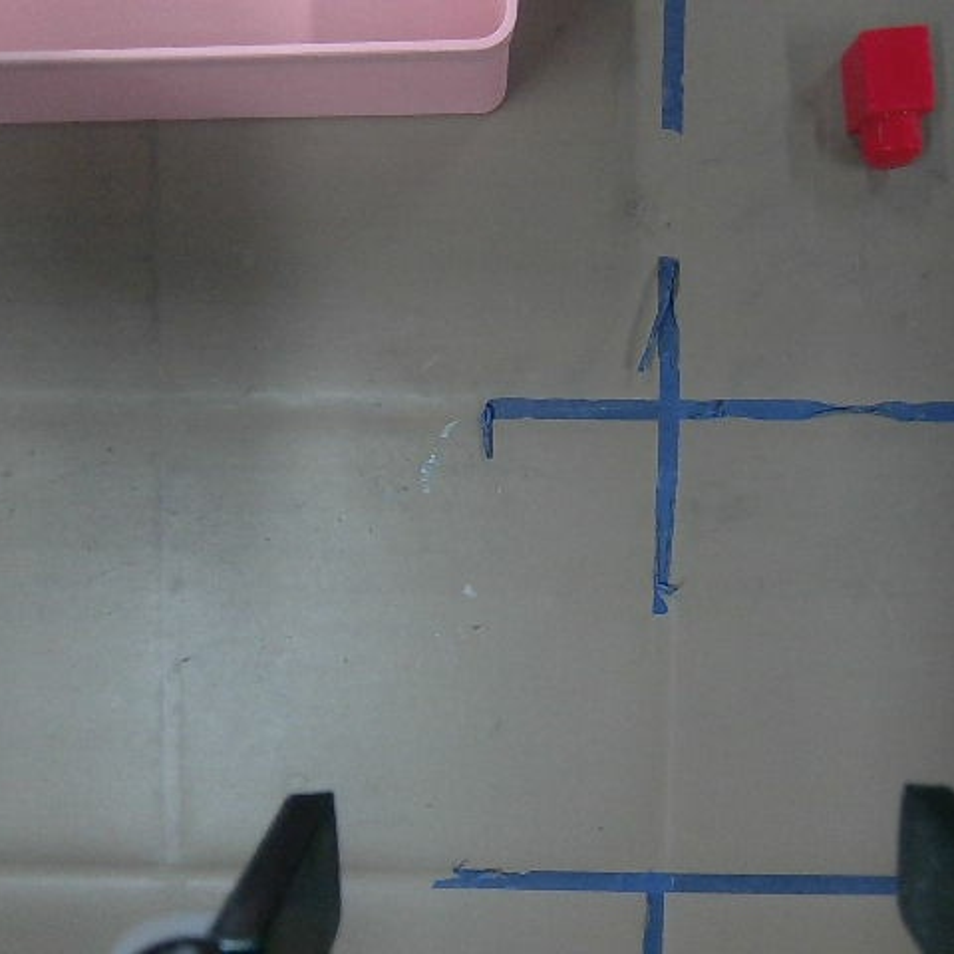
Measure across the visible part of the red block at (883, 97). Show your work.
True size ≈ 4.1 cm
Edge pixels: (843, 101), (934, 94)
Size in the image = sqrt((934 - 843)^2 + (101 - 94)^2) = 91 px
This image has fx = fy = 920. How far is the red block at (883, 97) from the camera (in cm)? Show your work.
Depth = focal length * true size / size in the image = 920 * 4.1 / 91 = 41.5 cm
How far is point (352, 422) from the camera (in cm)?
45.5
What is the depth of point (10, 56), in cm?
34.5
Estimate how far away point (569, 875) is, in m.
0.474
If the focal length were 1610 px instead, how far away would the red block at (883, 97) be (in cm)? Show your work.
Depth = focal length * true size / size in the image = 1610 * 4.1 / 91 = 72.5 cm
